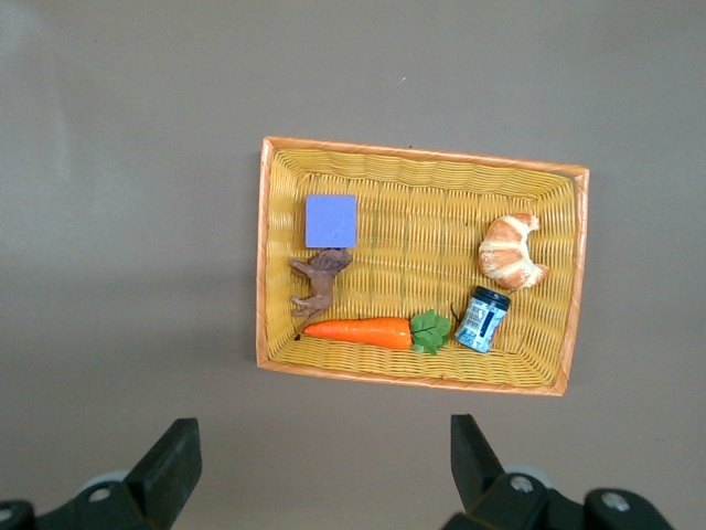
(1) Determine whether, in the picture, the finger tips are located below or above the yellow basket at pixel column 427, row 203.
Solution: below
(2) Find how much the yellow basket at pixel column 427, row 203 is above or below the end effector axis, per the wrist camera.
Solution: up 9.6 cm
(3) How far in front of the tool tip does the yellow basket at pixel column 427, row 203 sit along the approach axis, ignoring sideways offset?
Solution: 41.7 cm
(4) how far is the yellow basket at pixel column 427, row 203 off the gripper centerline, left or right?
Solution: right 11.0 cm
